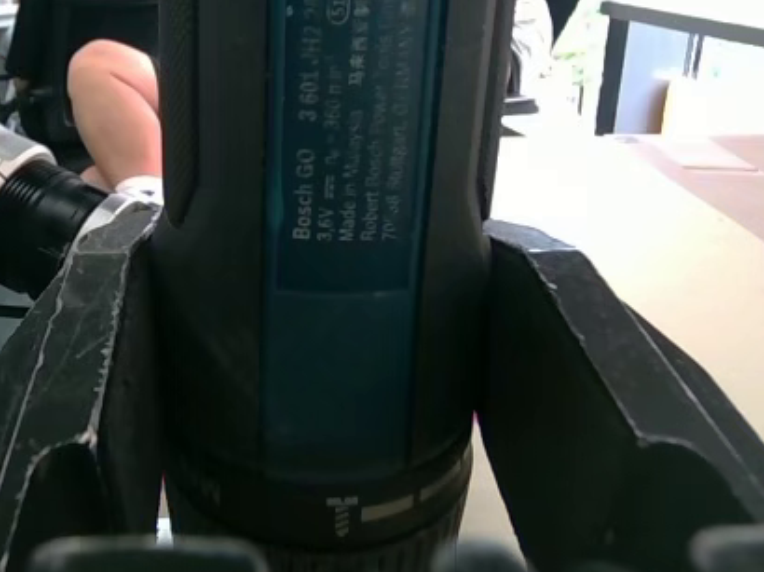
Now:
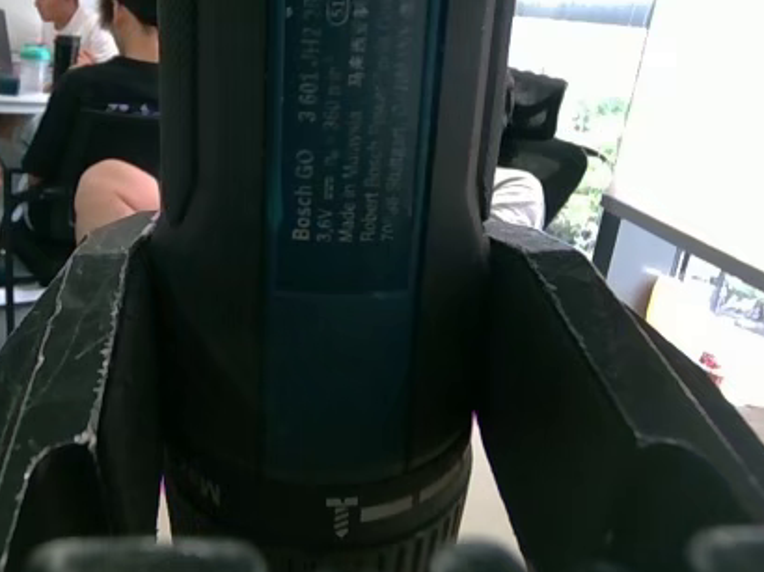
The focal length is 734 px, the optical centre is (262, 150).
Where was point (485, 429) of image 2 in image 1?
on the gripper
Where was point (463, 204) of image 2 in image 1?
on the gripper
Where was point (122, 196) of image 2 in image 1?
[116, 75]
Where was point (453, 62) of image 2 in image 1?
on the gripper
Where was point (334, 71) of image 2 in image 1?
moved
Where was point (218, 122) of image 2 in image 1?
on the gripper
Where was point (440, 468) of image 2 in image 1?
on the gripper
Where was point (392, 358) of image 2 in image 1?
on the gripper
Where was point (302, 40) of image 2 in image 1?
moved
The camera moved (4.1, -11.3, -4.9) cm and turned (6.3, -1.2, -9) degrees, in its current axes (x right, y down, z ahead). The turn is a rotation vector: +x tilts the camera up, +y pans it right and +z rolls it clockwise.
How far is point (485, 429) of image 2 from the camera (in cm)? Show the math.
Same point in image 1: it moves with the camera, so can't triangulate
Depth: about 8.4 cm
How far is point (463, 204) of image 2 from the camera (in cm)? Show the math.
Same point in image 1: it moves with the camera, so can't triangulate
Depth: about 7.1 cm
